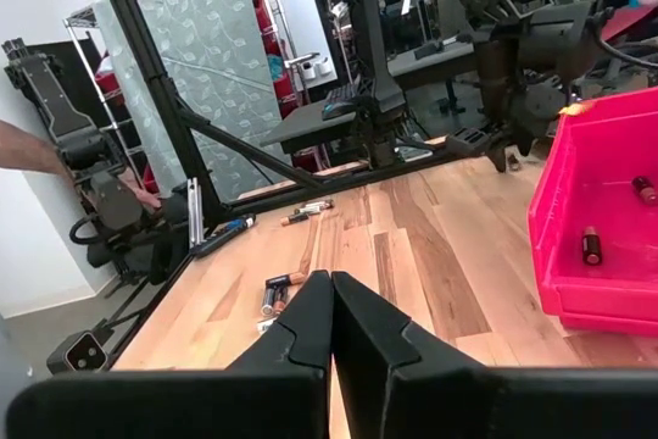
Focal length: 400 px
**Which side of the fingers is the black-and-copper battery at [591, 242] on, and how far over, in inches?**
Close to 10.3in right.

**Estimate how much forward motion is left before the fingertips draw even with the black-and-copper battery at [591, 242]. [inches]**
About 9.4in, forward only.

